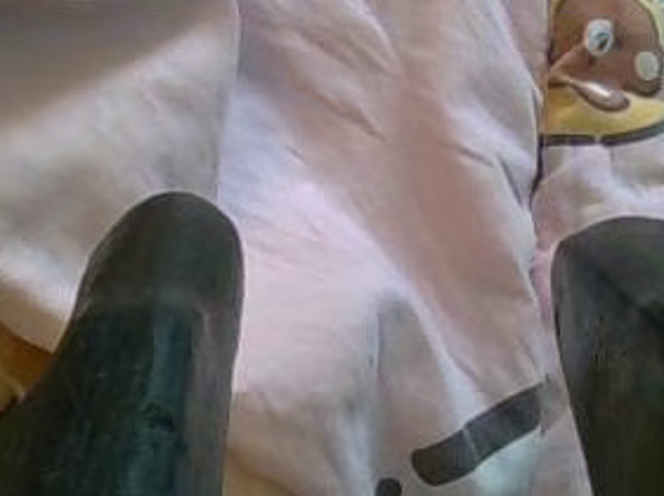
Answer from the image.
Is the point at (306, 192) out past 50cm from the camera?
Nope

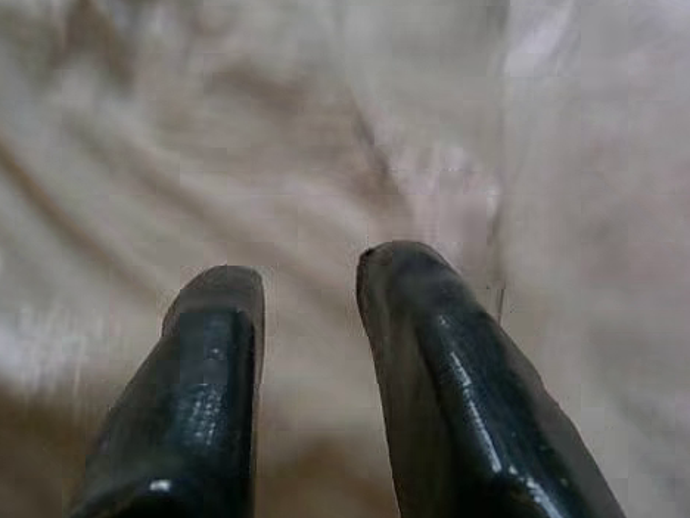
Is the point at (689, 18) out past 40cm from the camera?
Nope

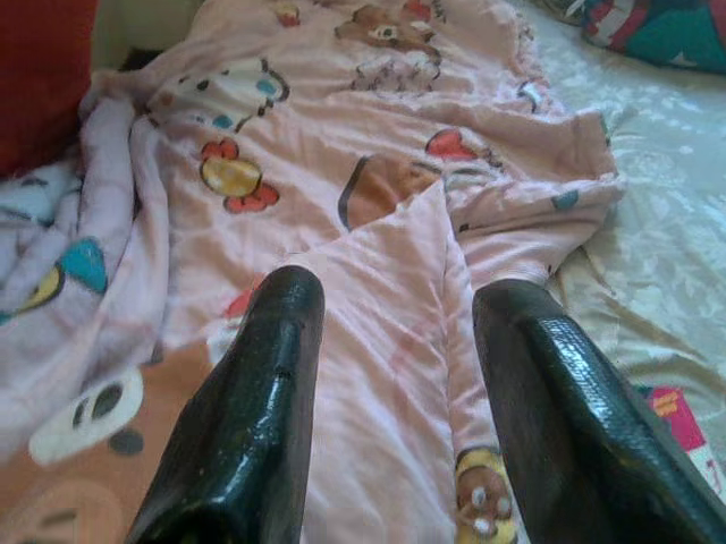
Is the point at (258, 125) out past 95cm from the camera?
Nope

